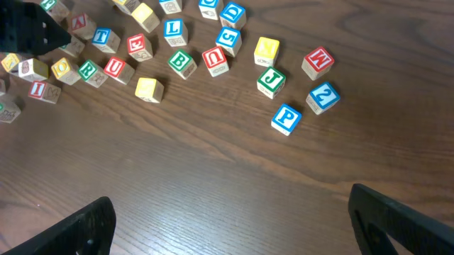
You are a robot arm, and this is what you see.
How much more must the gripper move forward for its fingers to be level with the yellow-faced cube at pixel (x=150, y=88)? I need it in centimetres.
27.3 cm.

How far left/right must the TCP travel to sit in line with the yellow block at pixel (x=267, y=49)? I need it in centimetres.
Right 6.0 cm.

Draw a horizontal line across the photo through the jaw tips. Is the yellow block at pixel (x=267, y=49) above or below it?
Above.

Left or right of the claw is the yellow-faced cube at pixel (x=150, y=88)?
Left.

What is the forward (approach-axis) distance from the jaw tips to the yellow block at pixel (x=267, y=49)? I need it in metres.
0.279 m.

